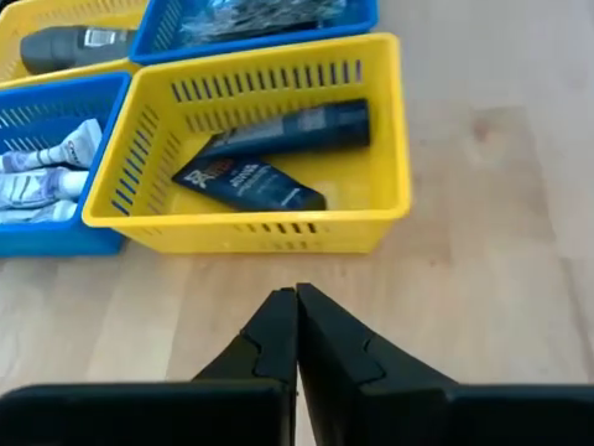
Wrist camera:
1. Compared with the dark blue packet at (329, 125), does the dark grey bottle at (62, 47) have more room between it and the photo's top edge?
No
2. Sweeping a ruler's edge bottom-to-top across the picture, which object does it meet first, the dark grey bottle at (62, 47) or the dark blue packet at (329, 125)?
The dark blue packet
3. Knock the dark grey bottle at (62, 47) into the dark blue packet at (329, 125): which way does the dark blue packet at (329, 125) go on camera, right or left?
Right
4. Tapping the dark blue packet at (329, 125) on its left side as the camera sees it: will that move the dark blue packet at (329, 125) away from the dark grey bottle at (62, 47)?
Yes
